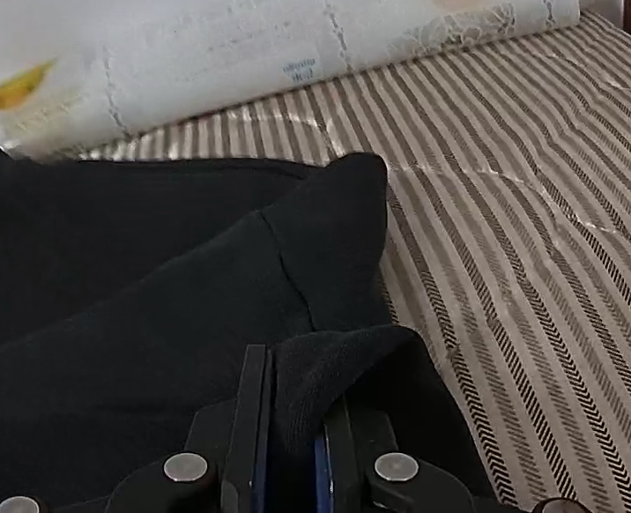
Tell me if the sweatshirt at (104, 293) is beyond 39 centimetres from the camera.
No.
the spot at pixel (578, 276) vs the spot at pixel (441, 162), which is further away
The spot at pixel (441, 162).
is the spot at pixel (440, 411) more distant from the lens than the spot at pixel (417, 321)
No.
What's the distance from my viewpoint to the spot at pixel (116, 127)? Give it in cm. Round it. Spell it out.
Twenty-seven centimetres.
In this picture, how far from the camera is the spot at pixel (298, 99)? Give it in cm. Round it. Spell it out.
Twenty-seven centimetres.
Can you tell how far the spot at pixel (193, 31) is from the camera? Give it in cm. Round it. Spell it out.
Twenty-seven centimetres.
